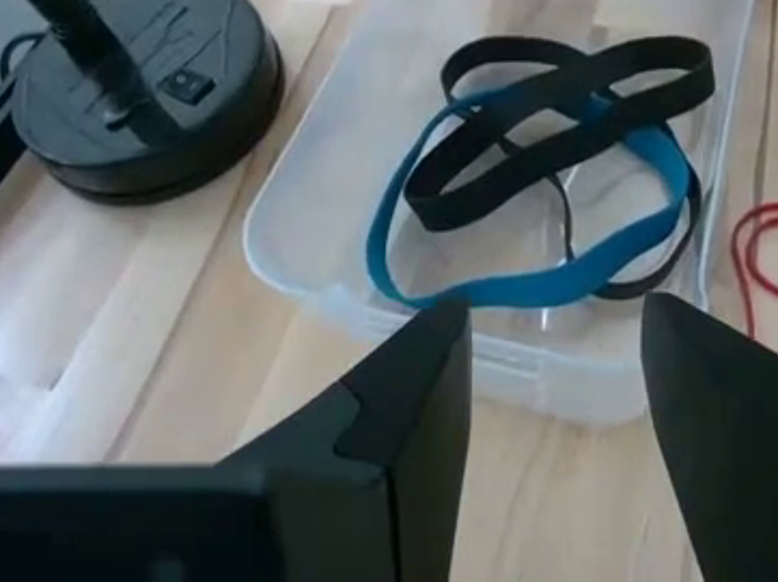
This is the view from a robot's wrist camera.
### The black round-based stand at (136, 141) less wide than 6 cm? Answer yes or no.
No

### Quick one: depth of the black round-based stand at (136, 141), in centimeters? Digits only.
30.9

